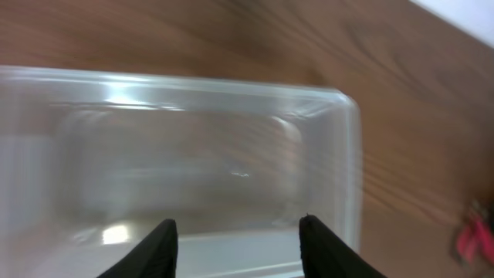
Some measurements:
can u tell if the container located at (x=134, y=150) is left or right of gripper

In the photo, the container located at (x=134, y=150) is found to the left of the gripper.

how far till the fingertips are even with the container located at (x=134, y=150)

Counting only the direction the gripper points, the container located at (x=134, y=150) is ahead of the jaw tips by 19.1 cm.

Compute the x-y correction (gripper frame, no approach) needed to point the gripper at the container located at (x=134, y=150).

To line the gripper up with the container located at (x=134, y=150) in its own frame, it should move 13.6 cm to the left and 7.1 cm down.

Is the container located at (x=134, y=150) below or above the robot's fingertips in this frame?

The container located at (x=134, y=150) appears above the robot's fingertips in the frame.

